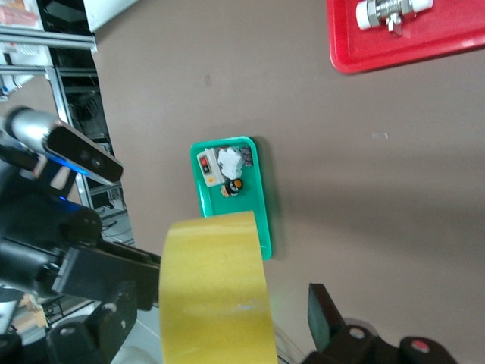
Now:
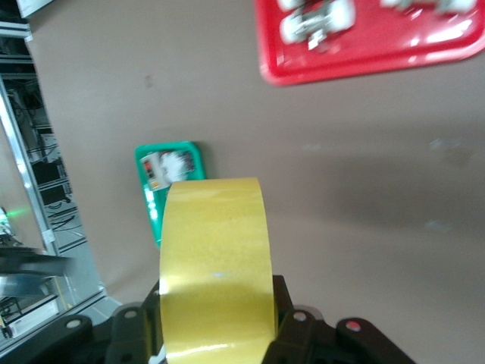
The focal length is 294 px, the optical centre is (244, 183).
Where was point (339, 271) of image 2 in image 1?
[408, 267]
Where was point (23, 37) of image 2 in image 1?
[89, 48]
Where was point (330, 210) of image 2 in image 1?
[400, 201]
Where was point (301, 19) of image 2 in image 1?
[375, 4]
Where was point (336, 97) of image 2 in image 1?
[410, 82]
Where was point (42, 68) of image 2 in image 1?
[104, 76]
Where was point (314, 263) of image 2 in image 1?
[380, 259]
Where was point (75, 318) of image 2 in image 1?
on the gripper
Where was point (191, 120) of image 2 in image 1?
[250, 116]
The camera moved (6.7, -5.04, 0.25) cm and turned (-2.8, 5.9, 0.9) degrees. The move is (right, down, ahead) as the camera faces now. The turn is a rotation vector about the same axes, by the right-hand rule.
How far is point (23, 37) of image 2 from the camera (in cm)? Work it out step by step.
Same point in image 1: (89, 48)
Lens distortion: small
Without the rotation = (89, 48) rotated by (2.8, -5.9, -0.9) degrees = (41, 24)
Parallax in x = 41 - 23 = 18 px
Pixels from centre = 41 - 244 = -203 px
Depth = (focal length · move right - pixels from centre · move ahead) / parallax = (294 · 6.7 - (-203) · 0.25) / 18 = (1969.8 - (-50.75)) / 18 = 2020.55 / 18 = 112.3 cm
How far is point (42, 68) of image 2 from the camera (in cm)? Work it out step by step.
Same point in image 1: (104, 76)
Lens distortion: small
Without the rotation = (104, 76) rotated by (2.8, -5.9, -0.9) degrees = (60, 55)
Parallax in x = 60 - 42 = 18 px
Pixels from centre = 60 - 244 = -184 px
Depth = (focal length · move right - pixels from centre · move ahead) / parallax = (294 · 6.7 - (-184) · 0.25) / 18 = (1969.8 - (-46)) / 18 = 2015.8 / 18 = 112.0 cm
